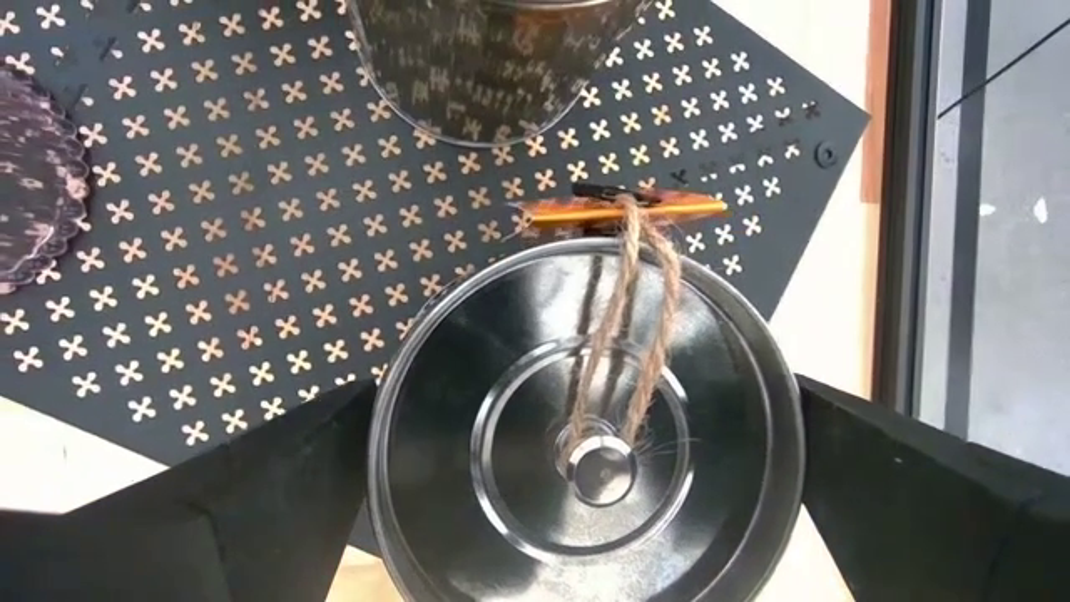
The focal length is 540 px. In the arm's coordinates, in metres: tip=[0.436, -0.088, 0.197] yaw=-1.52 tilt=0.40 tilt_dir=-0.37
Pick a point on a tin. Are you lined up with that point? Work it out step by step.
Tin: at (652, 519)
Spot straight below the gripper: (582, 397)
Gap right in the image ~ 0.010 m
Gap up in the image ~ -0.021 m
Image right, in the arm's axes = (cos(yaw), sin(yaw)) = (cos(-1.52), sin(-1.52)) = (0.051, -0.999)
Image up, in the arm's axes = (-sin(yaw), cos(yaw)) = (0.999, 0.051)
Move = gap right * image right + gap up * image up = 0.010 * (0.051, -0.999) + (-0.021) * (0.999, 0.051) = (-0.020, -0.011) m
Goal = tip + move = (0.436, -0.088) + (-0.020, -0.011) = (0.416, -0.099) m
Length of the move = sqrt((-0.020)**2 + (-0.011)**2) = 0.023 m
Lined up (within 0.02 m)? 0.023 >= 0.02, so no
